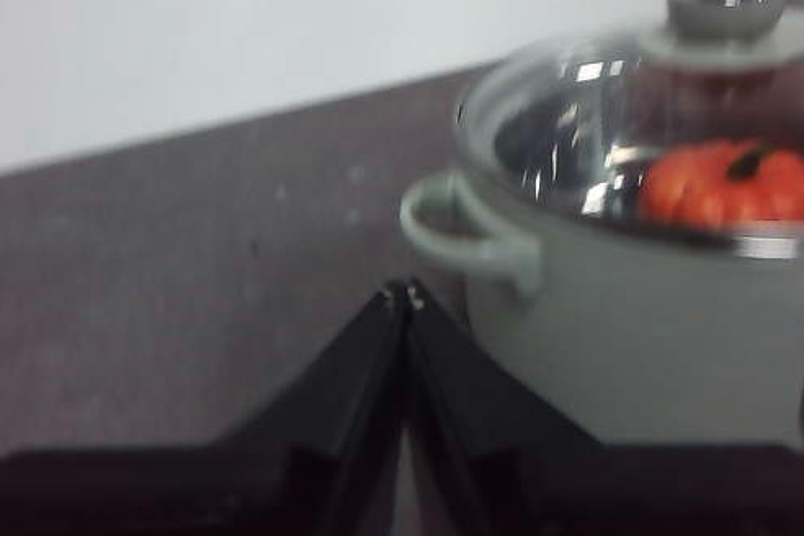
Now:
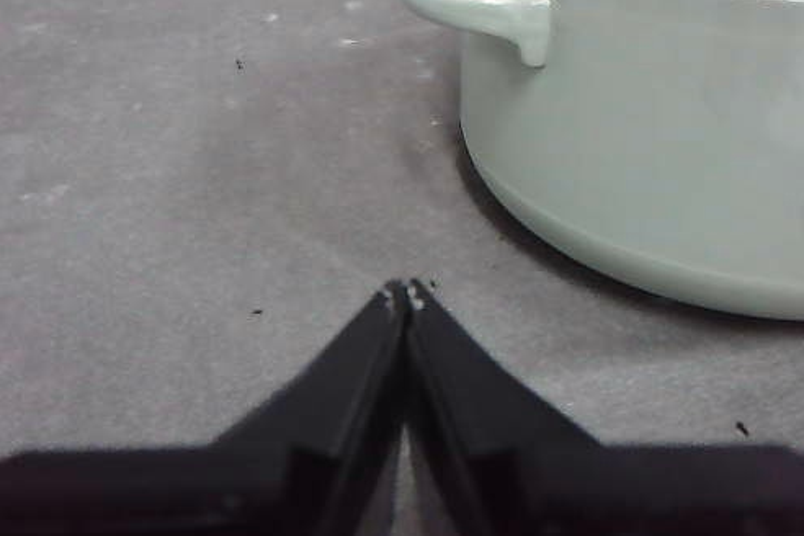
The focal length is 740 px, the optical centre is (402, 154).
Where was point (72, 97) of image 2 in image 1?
[99, 296]
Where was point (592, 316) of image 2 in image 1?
hidden
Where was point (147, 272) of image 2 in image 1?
hidden
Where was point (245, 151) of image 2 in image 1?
[267, 348]
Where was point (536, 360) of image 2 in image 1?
out of view
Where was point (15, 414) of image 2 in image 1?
out of view
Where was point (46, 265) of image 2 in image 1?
hidden
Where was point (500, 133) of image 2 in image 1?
[506, 344]
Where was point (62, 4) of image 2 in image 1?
[83, 191]
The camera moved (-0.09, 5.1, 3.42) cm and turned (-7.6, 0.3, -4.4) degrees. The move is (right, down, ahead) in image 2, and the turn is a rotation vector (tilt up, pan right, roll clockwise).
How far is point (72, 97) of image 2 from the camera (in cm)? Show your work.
Same point in image 1: (99, 296)
Lens distortion: small
Without the rotation = (99, 296) rotated by (7.6, -0.3, 4.4) degrees = (93, 173)
Disparity in y = 173 − 97 = 76 px
Pixels from centre = 173 − 154 = 19 px
Depth = (focal length × move down − pixels from centre × move ahead) / disparity = (740 × 5.1 − 19 × 3.42) / 76 = (3774 − 64.98) / 76 = 3709.02 / 76 = 48.8 cm
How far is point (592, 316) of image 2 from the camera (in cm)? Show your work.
Same point in image 1: hidden, so can't triangulate
Depth ≈ 28.9 cm
